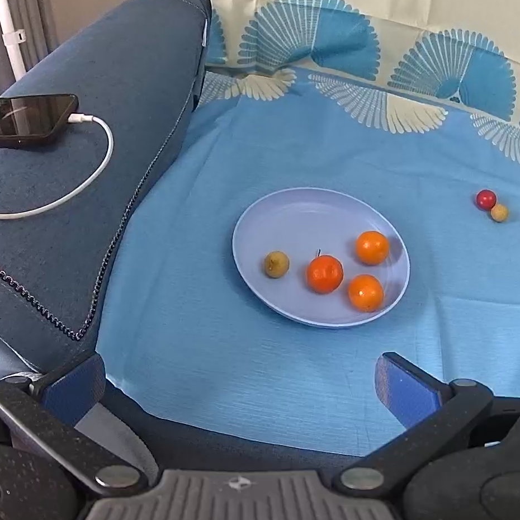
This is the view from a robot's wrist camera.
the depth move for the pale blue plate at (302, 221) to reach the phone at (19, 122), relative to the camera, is closer
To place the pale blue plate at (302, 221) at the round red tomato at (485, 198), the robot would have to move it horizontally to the right in the image.
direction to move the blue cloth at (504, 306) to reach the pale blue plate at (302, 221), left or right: left
